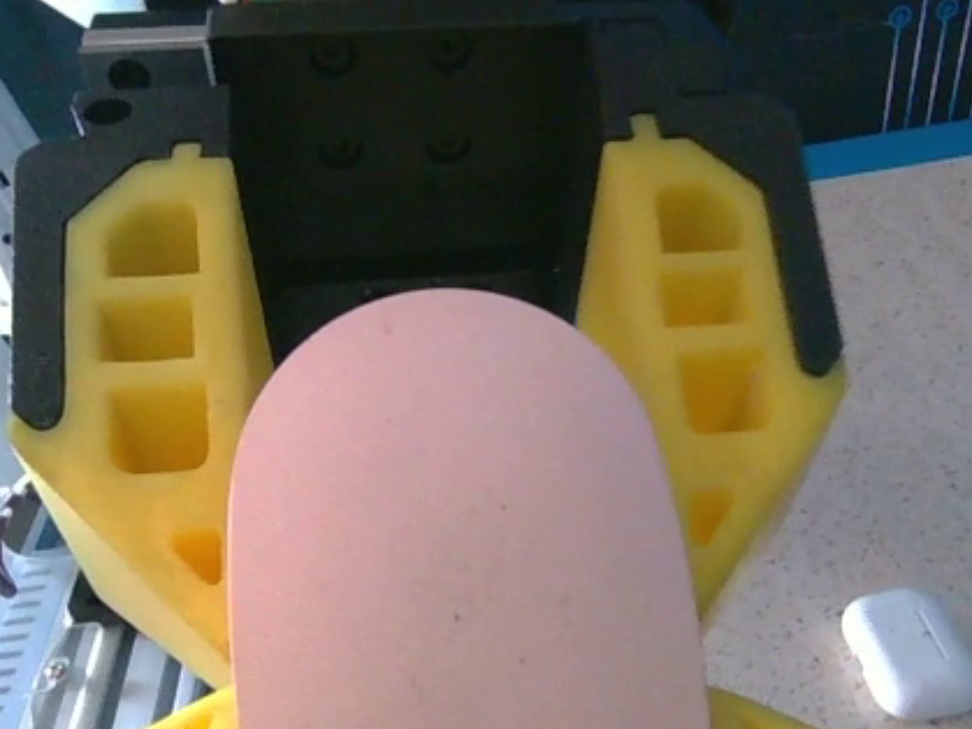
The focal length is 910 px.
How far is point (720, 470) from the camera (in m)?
0.101
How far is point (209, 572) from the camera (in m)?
0.095
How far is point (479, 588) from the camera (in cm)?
7.6
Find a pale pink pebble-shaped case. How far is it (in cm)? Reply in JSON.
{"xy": [462, 621], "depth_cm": 7.5}
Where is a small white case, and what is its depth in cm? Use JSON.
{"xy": [922, 676], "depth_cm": 37.5}
